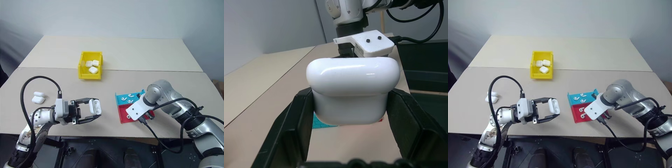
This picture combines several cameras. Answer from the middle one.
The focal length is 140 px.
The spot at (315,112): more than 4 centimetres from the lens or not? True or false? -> True.
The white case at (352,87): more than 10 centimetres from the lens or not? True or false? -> False.
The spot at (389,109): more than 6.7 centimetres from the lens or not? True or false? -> True.
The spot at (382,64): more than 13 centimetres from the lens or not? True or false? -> False.
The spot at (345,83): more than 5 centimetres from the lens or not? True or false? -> True.
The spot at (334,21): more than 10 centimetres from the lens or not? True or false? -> True.
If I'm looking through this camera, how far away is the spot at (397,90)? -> Around 8.5 centimetres.
